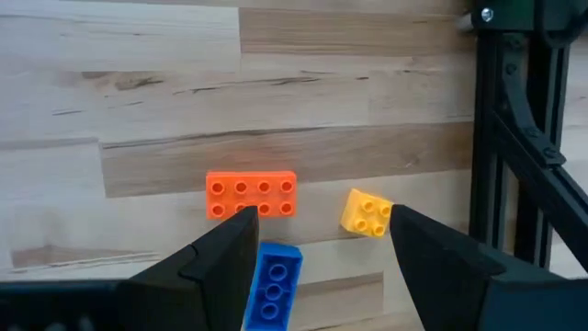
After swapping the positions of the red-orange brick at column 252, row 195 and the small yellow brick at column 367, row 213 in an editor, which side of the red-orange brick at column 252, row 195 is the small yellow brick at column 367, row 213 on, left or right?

left

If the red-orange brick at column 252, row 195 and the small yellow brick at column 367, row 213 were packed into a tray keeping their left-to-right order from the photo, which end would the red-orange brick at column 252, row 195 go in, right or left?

left

